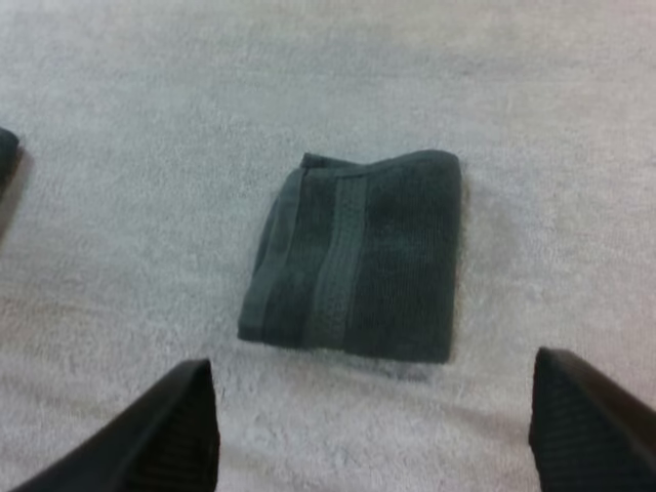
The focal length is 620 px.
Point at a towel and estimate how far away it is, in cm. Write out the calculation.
Pixel: (359, 268)
Endpoints: (260, 237), (457, 260)
Apparent size = √((457 − 260)² + (260 − 237)²) = 198 px
Actual size ≈ 15.3 cm
Depth = focal length × actual size ÷ apparent size = 620 × 15.3 ÷ 198 = 47.9 cm
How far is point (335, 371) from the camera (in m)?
0.432
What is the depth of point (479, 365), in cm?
41.2
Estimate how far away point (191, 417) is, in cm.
10.2
